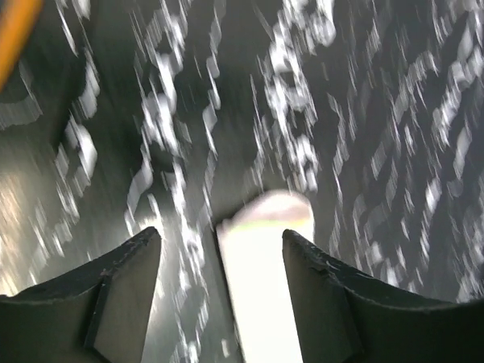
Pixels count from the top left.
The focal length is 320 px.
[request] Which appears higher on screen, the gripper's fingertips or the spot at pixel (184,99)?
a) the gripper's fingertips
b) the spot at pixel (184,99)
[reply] b
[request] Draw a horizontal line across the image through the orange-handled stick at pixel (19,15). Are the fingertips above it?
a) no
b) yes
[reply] a
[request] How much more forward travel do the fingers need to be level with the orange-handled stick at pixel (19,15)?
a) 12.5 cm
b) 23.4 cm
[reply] a
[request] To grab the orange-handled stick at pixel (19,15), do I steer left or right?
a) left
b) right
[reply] a
